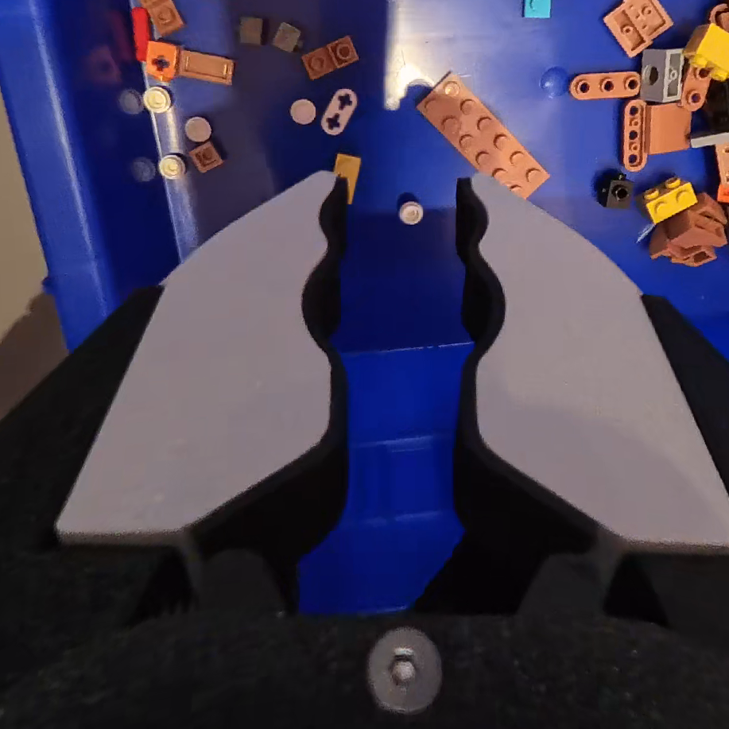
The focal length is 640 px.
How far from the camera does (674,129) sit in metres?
0.192

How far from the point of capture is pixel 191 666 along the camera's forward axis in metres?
0.057

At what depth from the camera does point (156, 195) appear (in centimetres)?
19.9

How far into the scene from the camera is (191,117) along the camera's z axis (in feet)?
0.641

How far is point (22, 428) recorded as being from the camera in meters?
0.079

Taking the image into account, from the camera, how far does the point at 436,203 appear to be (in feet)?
0.687

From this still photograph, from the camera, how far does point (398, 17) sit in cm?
17.9

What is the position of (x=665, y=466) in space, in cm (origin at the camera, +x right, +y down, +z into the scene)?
(3.4, 1.0, 7.3)

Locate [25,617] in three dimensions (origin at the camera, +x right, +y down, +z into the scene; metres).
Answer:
(-0.029, 0.020, 0.064)

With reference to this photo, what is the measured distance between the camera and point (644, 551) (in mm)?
67

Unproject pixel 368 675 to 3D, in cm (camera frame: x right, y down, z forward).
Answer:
(0.1, 2.3, 5.7)

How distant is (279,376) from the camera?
0.273 ft
